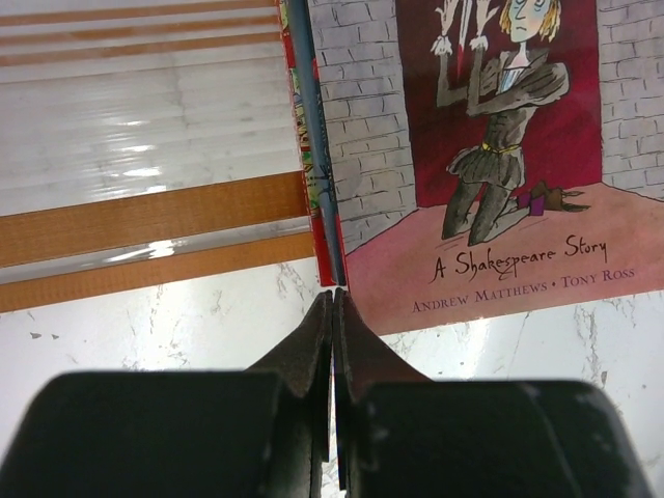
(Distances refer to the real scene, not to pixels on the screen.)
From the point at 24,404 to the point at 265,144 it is 11 in.
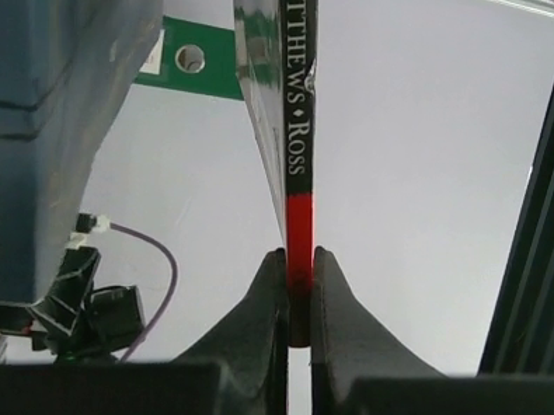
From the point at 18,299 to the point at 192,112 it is 32 in.
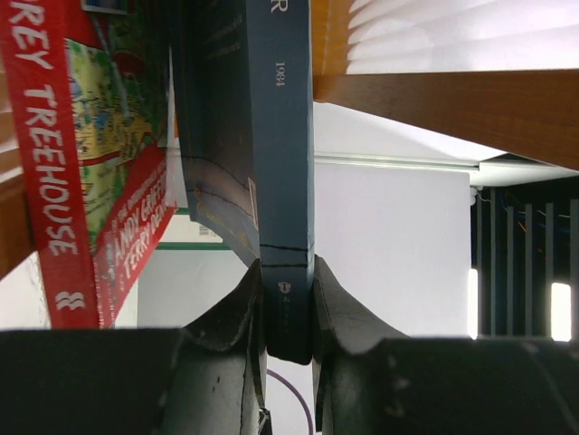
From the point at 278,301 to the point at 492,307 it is 111 in.
